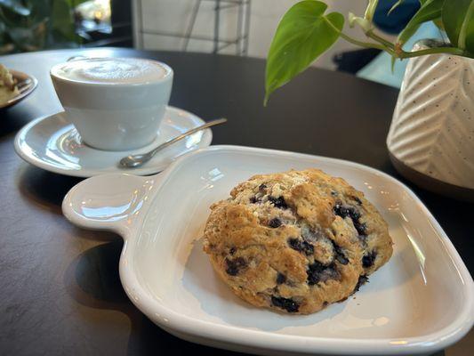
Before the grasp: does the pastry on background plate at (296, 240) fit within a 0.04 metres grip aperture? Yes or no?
No.
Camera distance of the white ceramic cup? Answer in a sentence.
The white ceramic cup appears at a camera distance of 0.465 metres.
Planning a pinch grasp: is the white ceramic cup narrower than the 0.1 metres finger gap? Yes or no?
Yes.
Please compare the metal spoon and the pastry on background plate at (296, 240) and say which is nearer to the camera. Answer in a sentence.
Checking the metal spoon against the pastry on background plate at (296, 240), the one with less depth is the pastry on background plate.
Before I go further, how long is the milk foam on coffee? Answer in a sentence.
In real life, the milk foam on coffee is about 0.091 metres long.
